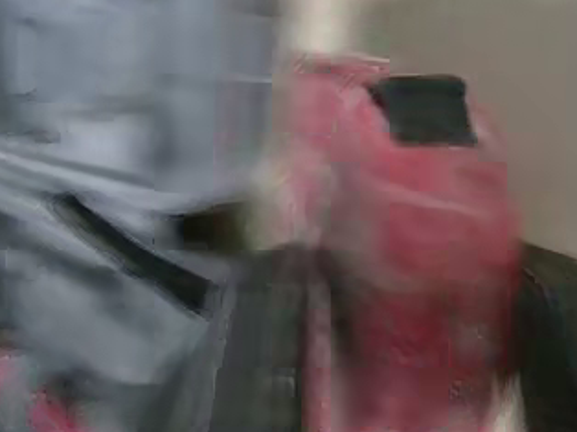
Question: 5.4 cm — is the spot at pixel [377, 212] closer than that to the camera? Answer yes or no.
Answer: No

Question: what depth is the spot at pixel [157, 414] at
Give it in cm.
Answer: 6.6 cm

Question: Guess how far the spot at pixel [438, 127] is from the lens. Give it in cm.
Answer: 8.5 cm

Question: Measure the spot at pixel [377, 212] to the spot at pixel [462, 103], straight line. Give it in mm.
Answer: 19 mm

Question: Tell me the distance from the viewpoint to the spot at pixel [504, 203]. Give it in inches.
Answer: 3.2 in

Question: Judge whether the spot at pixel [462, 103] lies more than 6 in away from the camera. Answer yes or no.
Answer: No

